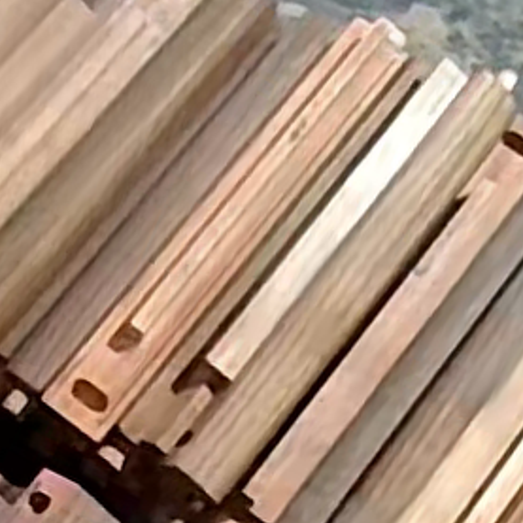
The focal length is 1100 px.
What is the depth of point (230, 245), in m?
0.751
